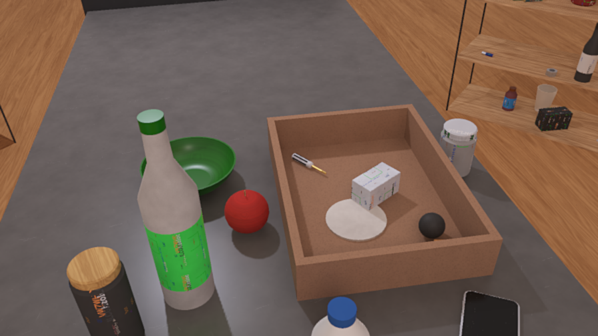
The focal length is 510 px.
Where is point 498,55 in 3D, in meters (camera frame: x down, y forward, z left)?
(-0.499, 2.244, -0.879)

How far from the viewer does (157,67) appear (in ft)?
4.549

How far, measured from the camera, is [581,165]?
202.9 cm

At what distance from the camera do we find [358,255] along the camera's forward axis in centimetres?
70.9

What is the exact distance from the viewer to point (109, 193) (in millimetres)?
950

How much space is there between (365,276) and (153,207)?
31.3 cm

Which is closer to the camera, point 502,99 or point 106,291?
point 106,291

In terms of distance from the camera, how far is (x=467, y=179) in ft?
3.158

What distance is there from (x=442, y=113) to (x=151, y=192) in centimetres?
197.7

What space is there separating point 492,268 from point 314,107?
579 mm

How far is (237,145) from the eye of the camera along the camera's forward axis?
3.514ft

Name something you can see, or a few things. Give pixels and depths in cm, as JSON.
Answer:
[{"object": "ball", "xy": [432, 225], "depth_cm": 80.7}, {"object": "screwdriver", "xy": [305, 162], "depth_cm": 99.3}, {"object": "jar", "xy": [459, 143], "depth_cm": 91.6}, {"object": "bottle", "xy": [173, 220], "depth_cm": 63.1}]

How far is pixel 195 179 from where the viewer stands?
0.975m

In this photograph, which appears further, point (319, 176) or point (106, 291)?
point (319, 176)

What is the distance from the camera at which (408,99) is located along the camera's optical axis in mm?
1215

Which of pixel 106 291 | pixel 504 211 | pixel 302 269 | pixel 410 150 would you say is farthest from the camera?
pixel 410 150

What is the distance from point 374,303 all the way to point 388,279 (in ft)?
0.134

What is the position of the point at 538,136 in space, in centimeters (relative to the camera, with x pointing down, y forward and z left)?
(-13.7, 220.2, -103.9)
